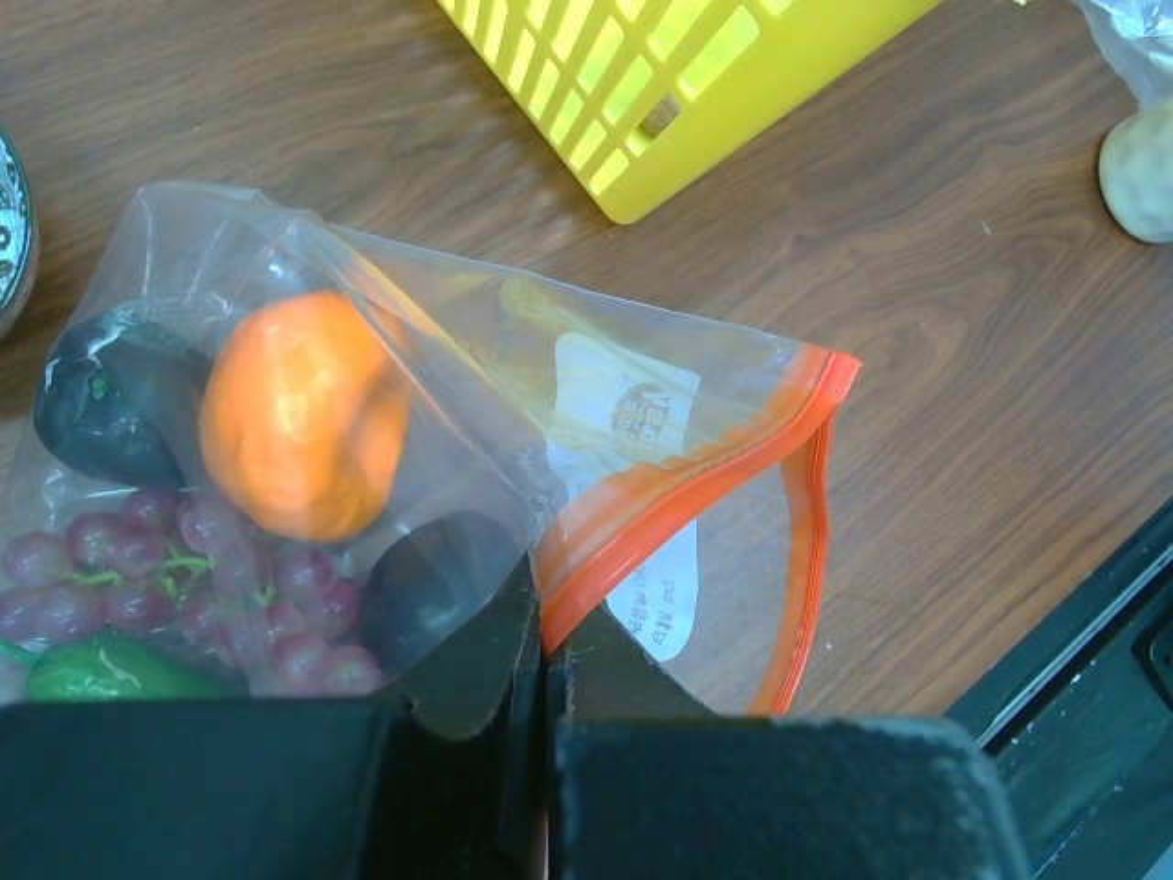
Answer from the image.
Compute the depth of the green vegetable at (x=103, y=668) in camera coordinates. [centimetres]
~21.6 centimetres.
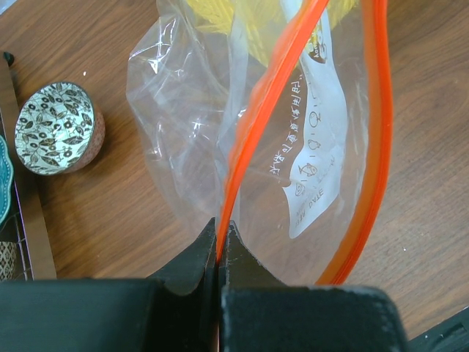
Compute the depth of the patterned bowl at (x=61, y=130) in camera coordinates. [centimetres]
~38.5 centimetres.
